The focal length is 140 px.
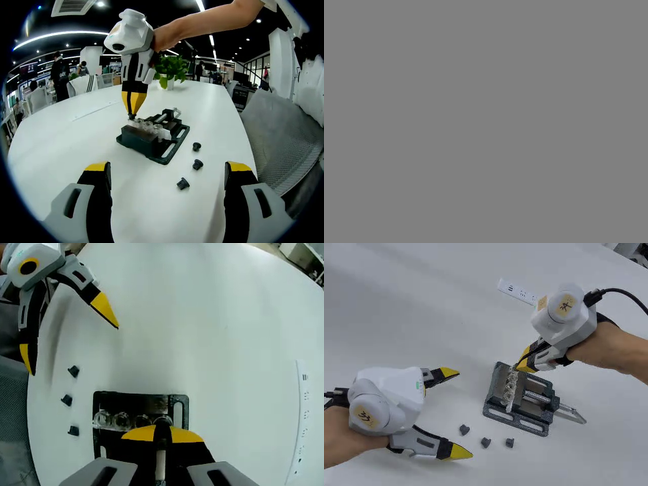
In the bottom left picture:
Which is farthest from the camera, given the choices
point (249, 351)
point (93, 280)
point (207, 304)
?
point (207, 304)

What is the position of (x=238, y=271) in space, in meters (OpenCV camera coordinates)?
(0.192, -0.229, 0.261)

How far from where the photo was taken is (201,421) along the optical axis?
189 millimetres

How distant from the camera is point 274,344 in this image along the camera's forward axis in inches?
8.47

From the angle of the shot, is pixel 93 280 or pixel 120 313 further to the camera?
pixel 120 313

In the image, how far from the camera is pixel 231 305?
9.23 inches

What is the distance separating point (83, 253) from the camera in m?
0.293

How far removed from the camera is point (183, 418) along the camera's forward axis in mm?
188

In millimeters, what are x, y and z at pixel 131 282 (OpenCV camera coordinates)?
(-61, -166, 249)

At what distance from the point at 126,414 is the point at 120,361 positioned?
0.090 m

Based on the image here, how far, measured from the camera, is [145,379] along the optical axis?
0.204 meters

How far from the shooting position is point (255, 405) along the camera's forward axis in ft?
0.625

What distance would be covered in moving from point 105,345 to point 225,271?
1.016 ft

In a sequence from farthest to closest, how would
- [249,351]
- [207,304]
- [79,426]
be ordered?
[207,304] → [249,351] → [79,426]

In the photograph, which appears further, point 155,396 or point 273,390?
point 273,390

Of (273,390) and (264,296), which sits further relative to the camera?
(264,296)

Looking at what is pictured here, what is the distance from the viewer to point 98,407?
189 millimetres

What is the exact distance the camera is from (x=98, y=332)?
222mm

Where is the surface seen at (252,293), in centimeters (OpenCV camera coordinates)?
(20.4, -15.7, 24.4)

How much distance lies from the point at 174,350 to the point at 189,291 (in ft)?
0.414

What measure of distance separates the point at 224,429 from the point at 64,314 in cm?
36.3

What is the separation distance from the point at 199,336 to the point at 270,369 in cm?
14.9

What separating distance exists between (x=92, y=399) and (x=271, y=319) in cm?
37.7
